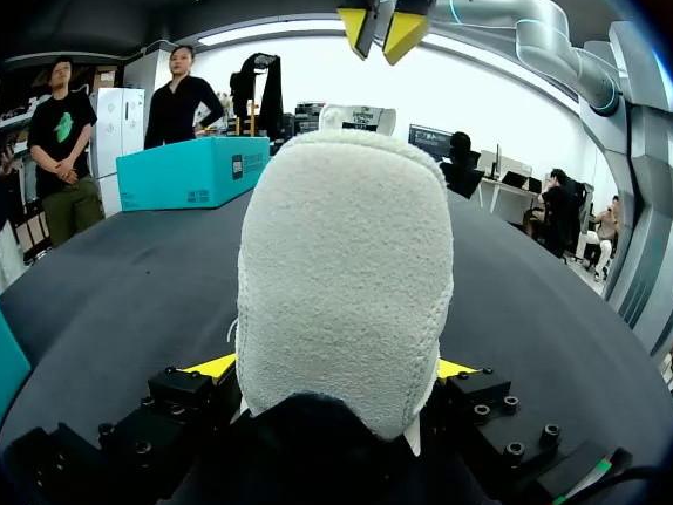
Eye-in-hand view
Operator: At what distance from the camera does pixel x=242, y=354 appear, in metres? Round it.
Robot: 0.06 metres
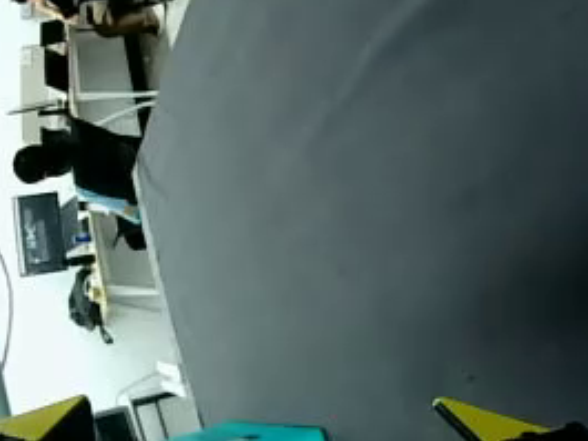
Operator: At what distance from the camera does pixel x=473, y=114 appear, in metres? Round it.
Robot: 0.28 metres
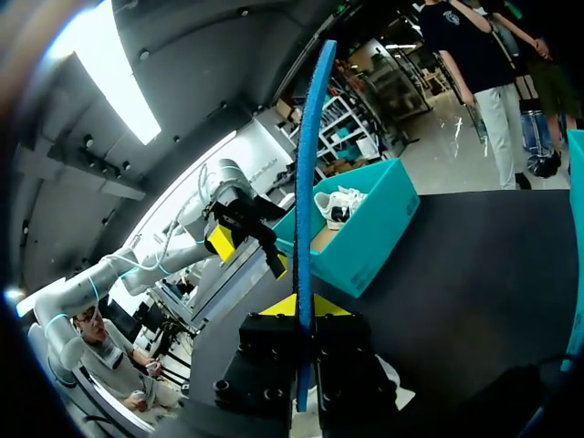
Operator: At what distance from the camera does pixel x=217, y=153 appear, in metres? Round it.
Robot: 4.02 metres
